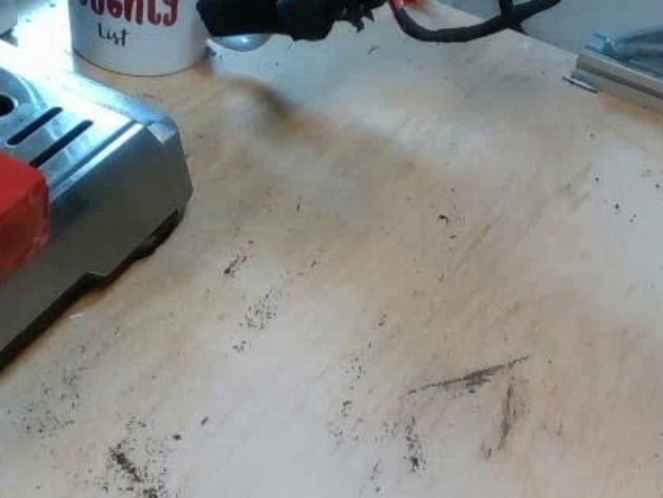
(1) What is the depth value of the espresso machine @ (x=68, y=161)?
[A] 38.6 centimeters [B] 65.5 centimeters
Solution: [A] 38.6 centimeters
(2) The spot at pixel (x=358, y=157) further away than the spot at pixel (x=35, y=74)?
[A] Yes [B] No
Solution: [A] Yes
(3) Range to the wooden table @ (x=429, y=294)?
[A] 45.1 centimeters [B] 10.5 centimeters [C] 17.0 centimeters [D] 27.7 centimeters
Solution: [A] 45.1 centimeters
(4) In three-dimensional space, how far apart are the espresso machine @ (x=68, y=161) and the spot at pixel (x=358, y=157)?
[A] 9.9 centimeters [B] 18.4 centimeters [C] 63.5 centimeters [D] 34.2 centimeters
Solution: [B] 18.4 centimeters
